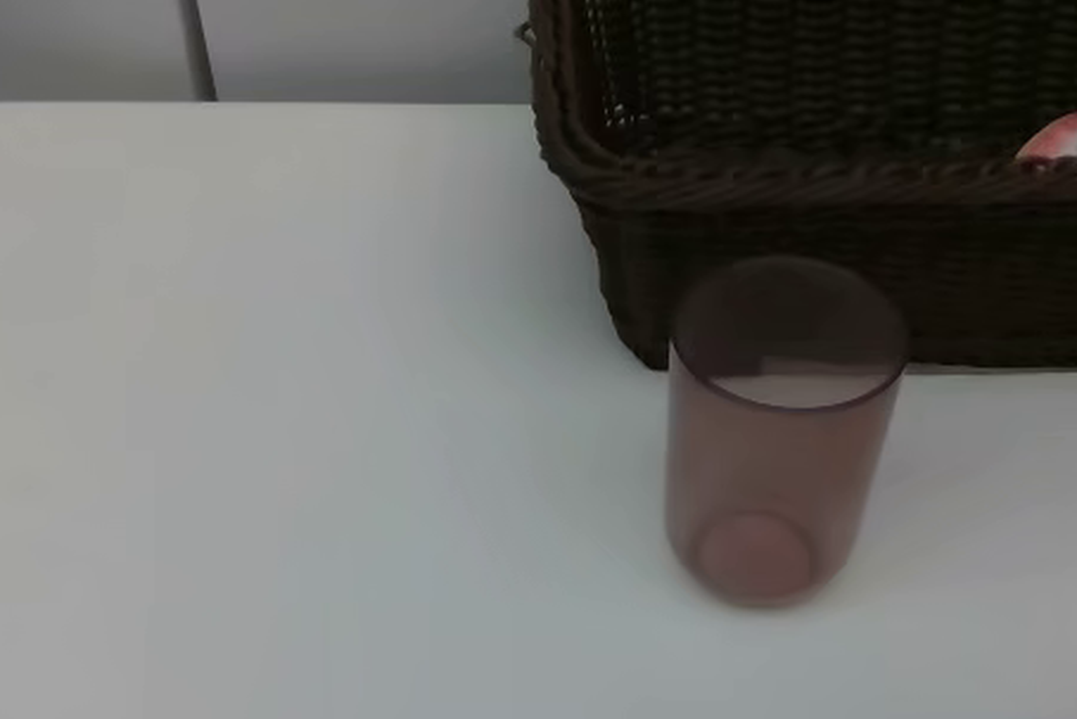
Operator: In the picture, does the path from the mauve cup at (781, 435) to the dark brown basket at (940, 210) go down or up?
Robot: Up
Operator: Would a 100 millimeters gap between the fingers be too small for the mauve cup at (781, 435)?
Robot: No
